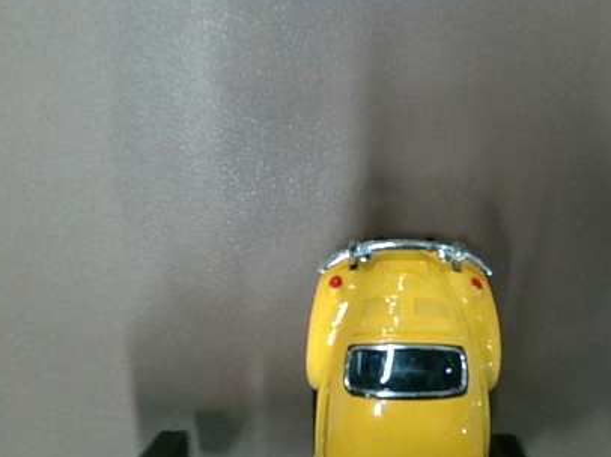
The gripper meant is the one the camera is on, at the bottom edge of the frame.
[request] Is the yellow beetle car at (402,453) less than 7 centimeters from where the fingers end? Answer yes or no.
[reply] yes
